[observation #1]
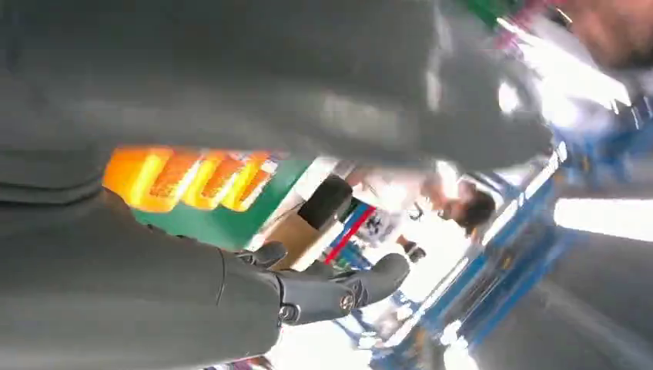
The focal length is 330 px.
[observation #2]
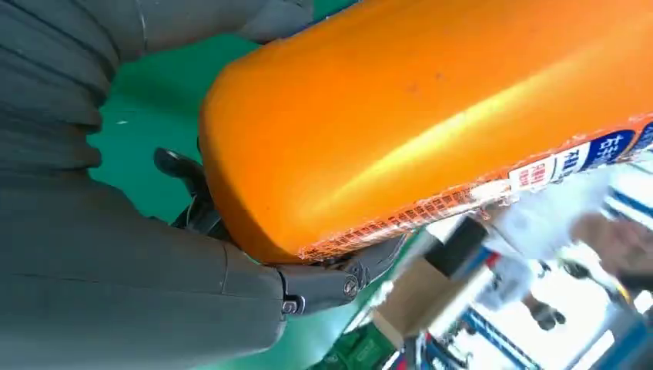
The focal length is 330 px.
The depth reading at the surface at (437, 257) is 104.3 cm.
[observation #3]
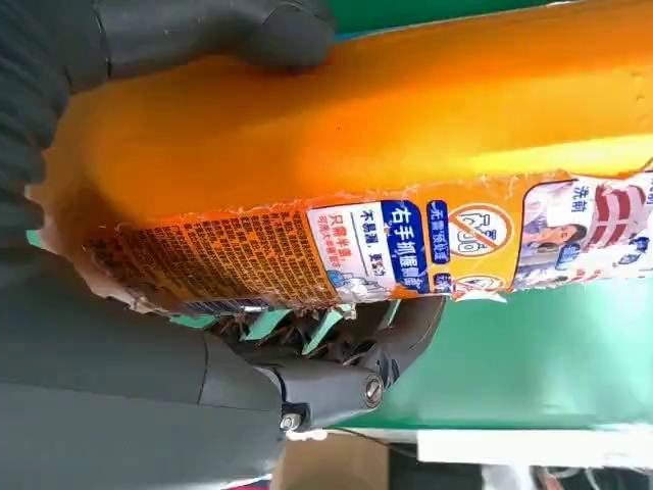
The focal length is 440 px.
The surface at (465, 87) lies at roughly 10.7 cm from the camera.
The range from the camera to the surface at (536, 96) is 10.4 cm.
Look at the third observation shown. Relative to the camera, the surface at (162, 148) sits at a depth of 12.6 cm.
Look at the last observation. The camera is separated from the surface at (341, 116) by 11.5 cm.
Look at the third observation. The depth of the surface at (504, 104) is 10.6 cm.
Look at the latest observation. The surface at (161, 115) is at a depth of 12.6 cm.
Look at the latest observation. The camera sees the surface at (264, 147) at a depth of 12.0 cm.
